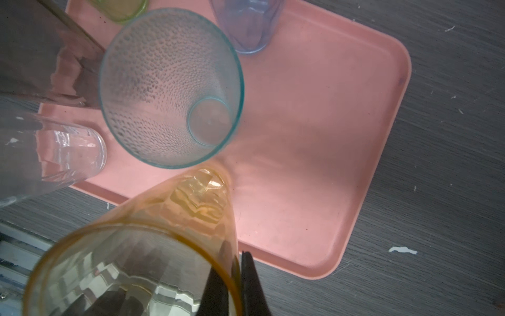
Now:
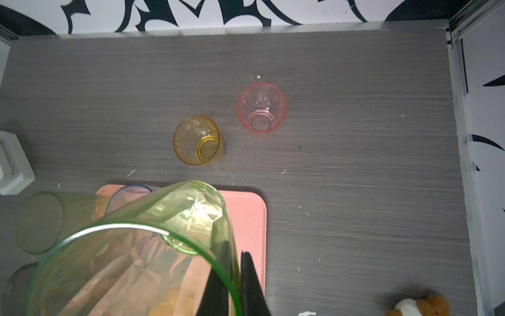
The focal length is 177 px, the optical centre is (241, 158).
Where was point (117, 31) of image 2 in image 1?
out of view
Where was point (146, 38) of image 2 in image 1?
out of view
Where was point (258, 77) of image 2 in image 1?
out of view
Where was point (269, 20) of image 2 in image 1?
out of view
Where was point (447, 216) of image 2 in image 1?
out of view
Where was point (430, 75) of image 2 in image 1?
out of view
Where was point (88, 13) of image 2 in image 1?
out of view
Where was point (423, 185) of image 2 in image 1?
out of view
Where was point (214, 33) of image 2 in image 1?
out of view
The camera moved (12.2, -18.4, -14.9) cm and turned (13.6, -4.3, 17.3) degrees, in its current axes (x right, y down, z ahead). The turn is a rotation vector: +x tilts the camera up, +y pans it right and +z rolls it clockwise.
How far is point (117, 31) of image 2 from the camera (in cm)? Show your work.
In image 1: out of view, so can't triangulate
Estimated depth: about 49.5 cm
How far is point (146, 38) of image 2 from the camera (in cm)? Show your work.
In image 1: out of view, so can't triangulate
Estimated depth: about 45.8 cm
